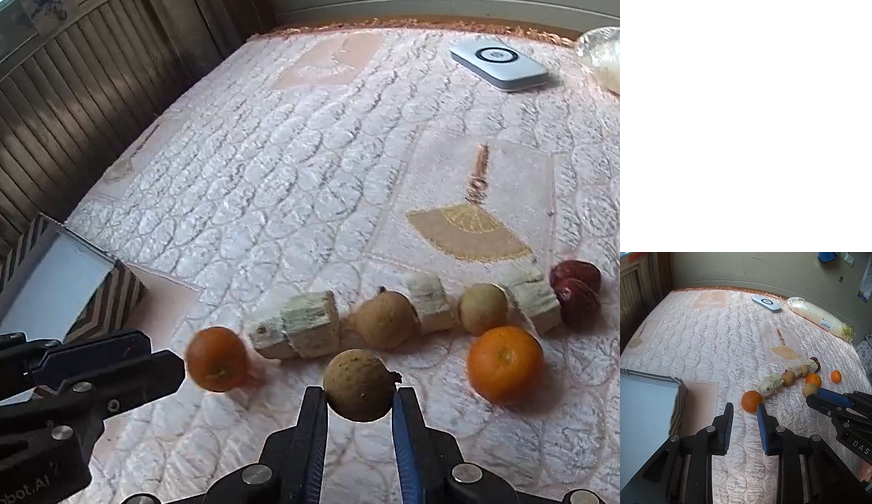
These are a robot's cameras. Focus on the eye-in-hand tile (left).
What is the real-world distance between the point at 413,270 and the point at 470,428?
0.092 meters

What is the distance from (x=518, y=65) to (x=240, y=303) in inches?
12.31

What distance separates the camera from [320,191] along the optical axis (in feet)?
0.890

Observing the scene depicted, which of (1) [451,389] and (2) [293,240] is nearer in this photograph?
(1) [451,389]

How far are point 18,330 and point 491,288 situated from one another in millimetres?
410

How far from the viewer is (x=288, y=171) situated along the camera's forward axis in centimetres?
29.6

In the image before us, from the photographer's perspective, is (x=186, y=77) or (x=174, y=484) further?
(x=186, y=77)

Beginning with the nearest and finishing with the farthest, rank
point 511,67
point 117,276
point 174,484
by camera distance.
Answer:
1. point 174,484
2. point 117,276
3. point 511,67

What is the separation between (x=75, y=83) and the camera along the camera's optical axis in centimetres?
46.9

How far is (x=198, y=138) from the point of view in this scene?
0.389m

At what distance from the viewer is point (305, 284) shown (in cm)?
22.4

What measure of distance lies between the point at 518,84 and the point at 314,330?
277mm

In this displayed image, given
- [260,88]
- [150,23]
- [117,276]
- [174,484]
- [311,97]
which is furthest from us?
[150,23]

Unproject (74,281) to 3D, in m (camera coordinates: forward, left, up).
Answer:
(0.310, 0.219, -0.019)

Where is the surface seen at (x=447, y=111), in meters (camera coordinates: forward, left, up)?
(0.291, -0.109, 0.118)

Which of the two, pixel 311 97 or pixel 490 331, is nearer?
pixel 490 331

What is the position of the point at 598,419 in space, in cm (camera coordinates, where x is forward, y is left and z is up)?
(12.5, -12.8, -7.1)

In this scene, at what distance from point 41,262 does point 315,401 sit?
0.398m

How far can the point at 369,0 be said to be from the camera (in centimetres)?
61.0

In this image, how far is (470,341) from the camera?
0.171 m

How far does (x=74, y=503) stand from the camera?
0.177m

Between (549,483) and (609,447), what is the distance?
1.33 inches

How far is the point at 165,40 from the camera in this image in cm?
58.4
